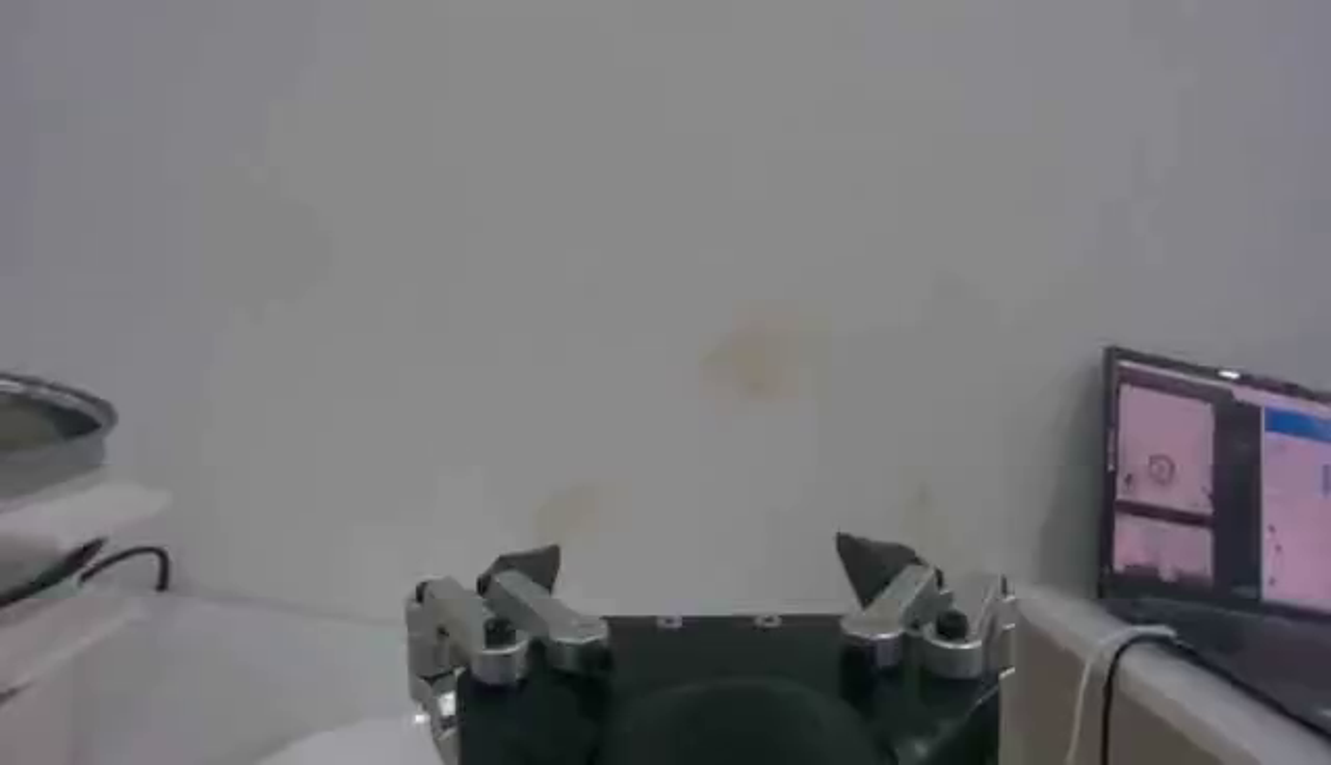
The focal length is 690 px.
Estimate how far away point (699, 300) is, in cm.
63.5
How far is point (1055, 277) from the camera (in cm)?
66.3
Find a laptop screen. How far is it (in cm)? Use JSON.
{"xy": [1217, 487], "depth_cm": 65.1}
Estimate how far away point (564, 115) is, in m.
0.608
